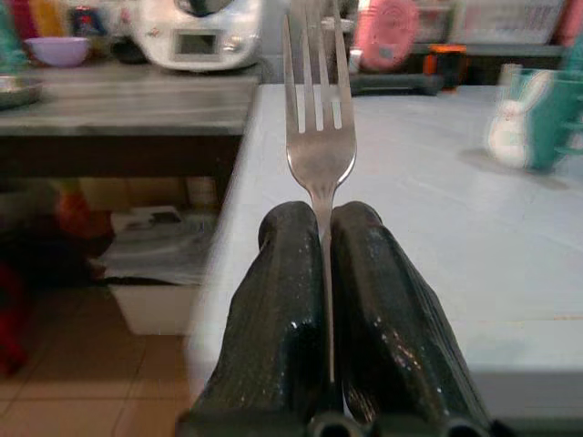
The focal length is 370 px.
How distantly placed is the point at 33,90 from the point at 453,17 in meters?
0.829

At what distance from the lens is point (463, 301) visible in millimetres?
205

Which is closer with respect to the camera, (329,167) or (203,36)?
(329,167)

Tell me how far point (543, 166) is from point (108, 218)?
1.185m

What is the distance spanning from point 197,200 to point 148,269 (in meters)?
0.284

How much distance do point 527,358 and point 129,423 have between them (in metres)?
0.963

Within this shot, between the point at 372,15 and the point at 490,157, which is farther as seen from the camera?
the point at 372,15

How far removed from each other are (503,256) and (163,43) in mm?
868

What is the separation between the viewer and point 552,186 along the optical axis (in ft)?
1.134

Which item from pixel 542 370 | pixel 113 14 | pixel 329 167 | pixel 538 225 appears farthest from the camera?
pixel 113 14

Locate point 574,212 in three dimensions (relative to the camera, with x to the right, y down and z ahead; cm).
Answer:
(23.2, -0.1, 30.2)

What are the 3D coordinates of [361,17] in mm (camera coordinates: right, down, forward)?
(135, -382, 716)

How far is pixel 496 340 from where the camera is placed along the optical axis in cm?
18.1

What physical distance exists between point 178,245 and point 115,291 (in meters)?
0.207

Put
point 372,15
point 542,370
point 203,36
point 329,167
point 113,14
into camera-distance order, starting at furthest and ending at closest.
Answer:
point 113,14 → point 203,36 → point 372,15 → point 542,370 → point 329,167

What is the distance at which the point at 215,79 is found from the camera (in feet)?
2.668

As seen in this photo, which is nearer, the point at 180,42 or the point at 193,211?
the point at 180,42

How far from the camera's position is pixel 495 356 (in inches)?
6.82

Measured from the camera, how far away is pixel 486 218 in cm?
28.9

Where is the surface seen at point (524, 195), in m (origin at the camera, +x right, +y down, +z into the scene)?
(0.207, -0.017, 0.327)

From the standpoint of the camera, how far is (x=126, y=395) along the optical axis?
3.061 ft

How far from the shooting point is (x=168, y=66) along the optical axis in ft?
2.786

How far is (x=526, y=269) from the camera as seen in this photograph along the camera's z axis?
0.232 meters
